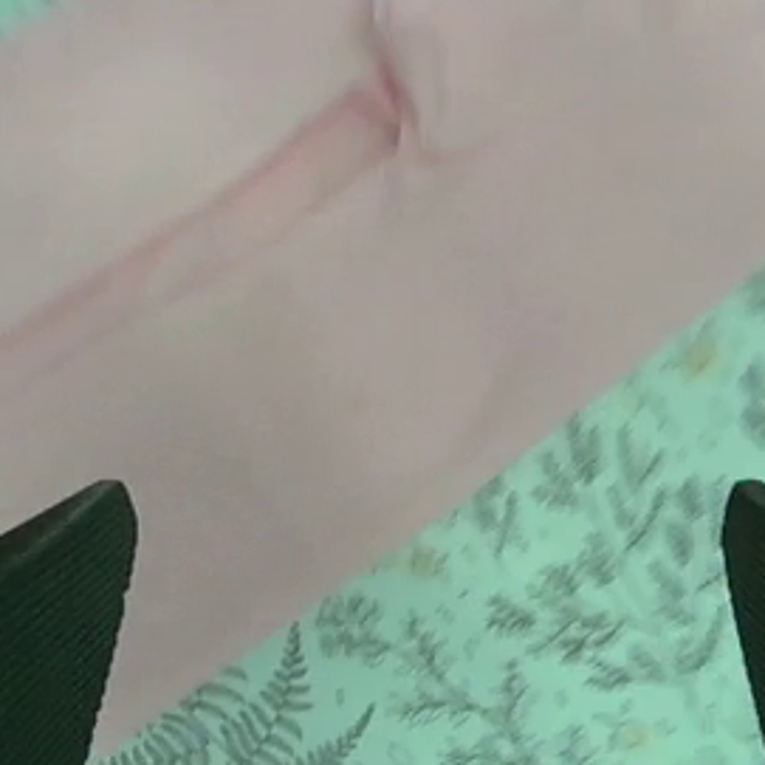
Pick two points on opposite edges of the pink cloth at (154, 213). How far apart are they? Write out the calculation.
Actual size ≈ 22.7 cm
Edge pixels: (37, 23), (368, 562)
Size in the image = √((368 - 37)² + (562 - 23)²) = 633 px
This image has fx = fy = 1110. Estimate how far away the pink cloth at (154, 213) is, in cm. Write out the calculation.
Depth = focal length × actual size / size in the image = 1110 × 22.7 / 633 = 39.8 cm
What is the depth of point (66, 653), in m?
0.12
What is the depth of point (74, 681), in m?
0.13
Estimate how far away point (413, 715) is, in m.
0.39
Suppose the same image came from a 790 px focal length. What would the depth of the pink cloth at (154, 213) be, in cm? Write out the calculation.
Depth = focal length × actual size / size in the image = 790 × 22.7 / 633 = 28.3 cm
